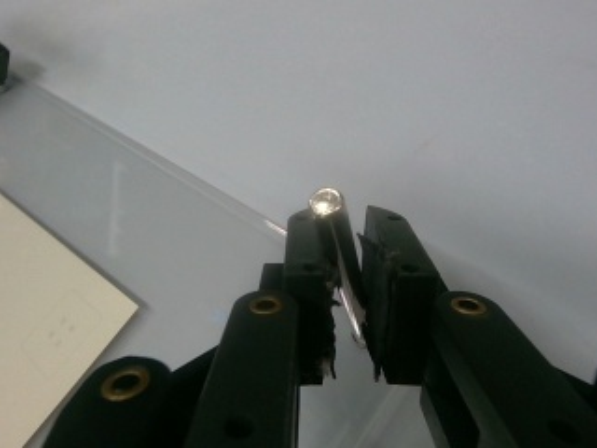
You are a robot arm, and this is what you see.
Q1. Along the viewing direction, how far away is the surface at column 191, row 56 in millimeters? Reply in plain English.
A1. The camera is 247 millimeters from the surface at column 191, row 56.

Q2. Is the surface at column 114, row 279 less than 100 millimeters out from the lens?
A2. Nope

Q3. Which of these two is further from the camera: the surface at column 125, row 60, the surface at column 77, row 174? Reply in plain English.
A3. Farther: the surface at column 125, row 60

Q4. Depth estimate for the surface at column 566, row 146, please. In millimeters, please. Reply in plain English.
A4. It's about 143 millimeters away.

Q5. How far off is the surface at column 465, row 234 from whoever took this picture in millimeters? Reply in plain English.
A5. About 135 millimeters.

